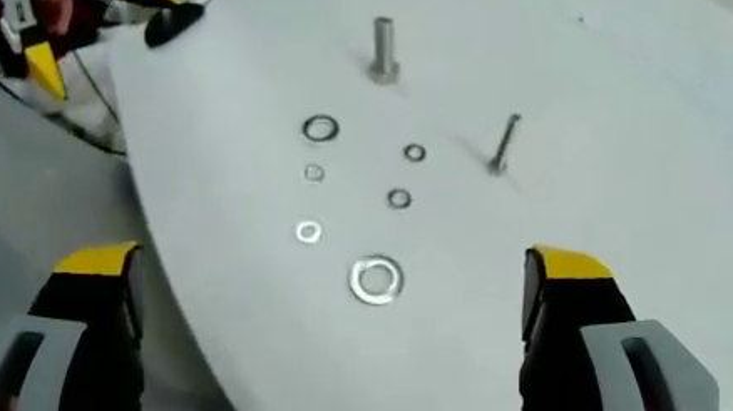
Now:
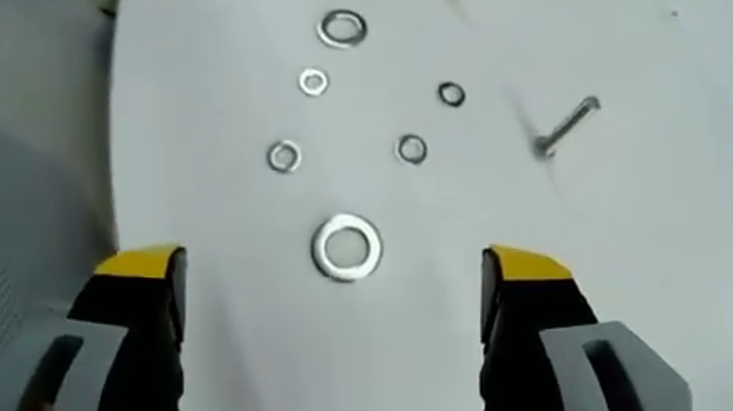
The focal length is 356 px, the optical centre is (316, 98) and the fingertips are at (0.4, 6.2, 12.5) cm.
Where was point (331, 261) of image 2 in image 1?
[367, 292]
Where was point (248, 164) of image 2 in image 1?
[281, 244]
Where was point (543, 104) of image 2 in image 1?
[482, 134]
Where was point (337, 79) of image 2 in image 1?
[328, 167]
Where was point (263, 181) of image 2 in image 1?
[296, 253]
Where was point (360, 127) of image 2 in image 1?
[356, 196]
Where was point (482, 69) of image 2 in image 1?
[432, 125]
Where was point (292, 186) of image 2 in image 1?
[319, 250]
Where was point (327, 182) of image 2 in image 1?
[345, 240]
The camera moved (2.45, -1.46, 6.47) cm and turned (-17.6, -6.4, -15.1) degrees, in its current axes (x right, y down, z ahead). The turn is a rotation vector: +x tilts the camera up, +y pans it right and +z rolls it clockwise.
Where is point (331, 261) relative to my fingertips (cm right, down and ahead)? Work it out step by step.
Same point in image 1: (367, 292)
Lens distortion: too large to triangulate
Depth ≈ 16.2 cm
Right of the camera ≈ 0.7 cm
Down from the camera ≈ 8.0 cm
Offset = (right, down, depth) − fingertips = (0.7, 8.0, 16.2) − (0.4, 6.2, 12.5) = (0.3, 1.8, 3.7) cm
Between the fingers? no
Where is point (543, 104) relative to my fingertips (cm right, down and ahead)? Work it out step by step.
Same point in image 1: (482, 134)
Lens distortion: too large to triangulate
Depth ≈ 20.2 cm
Right of the camera ≈ 15.0 cm
Down from the camera ≈ 0.4 cm
Offset = (right, down, depth) − fingertips = (15.0, 0.4, 20.2) − (0.4, 6.2, 12.5) = (14.6, -5.8, 7.7) cm
Between the fingers? no
